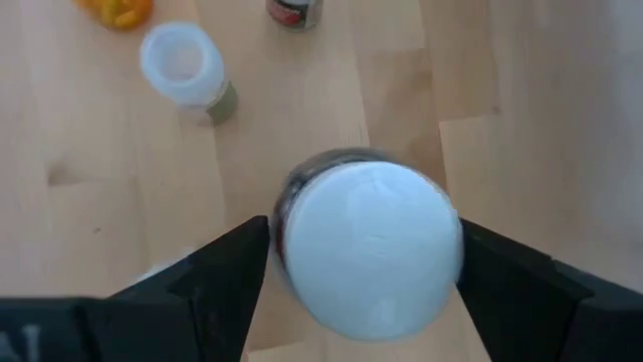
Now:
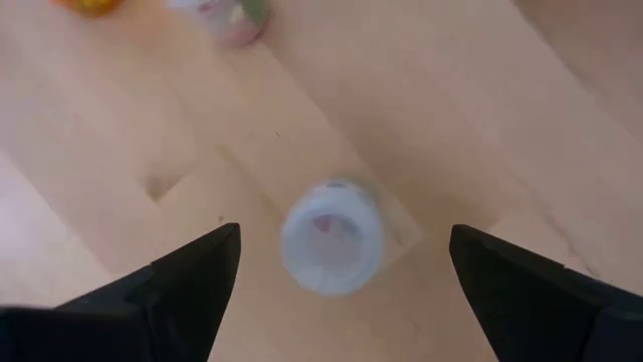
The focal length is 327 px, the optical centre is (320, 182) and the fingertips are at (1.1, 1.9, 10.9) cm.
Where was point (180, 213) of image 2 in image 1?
[62, 207]
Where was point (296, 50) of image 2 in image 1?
[235, 142]
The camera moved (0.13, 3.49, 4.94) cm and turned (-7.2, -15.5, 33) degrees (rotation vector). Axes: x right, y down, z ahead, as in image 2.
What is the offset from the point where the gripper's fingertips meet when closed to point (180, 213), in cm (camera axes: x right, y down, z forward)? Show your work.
Same point in image 1: (62, 207)
Lens distortion: small
With the camera's turn undone = (62, 207) rotated by (7.2, 15.5, -33) degrees = (217, 260)
Parallax in y = 260 - 213 = 47 px
Pixels from centre = 260 - 182 = 78 px
Depth = (focal length * move down - pixels from centre * move ahead) / parallax = (327 * 3.49 - 78 * 4.94) / 47 = (1141.23 - 385.32) / 47 = 755.91 / 47 = 16.1 cm
Right of the camera = (x - centre x) * depth / focal length = (180 - 320) * 16.1 / 327 = -6.9 cm
Down from the camera = (y - centre y) * depth / focal length = (213 - 182) * 16.1 / 327 = 1.5 cm
Offset = (right, down, depth) - fingertips = (-6.9, 1.5, 16.1) - (1.1, 1.9, 10.9) = (-8.0, -0.4, 5.2) cm
Between the fingers? no
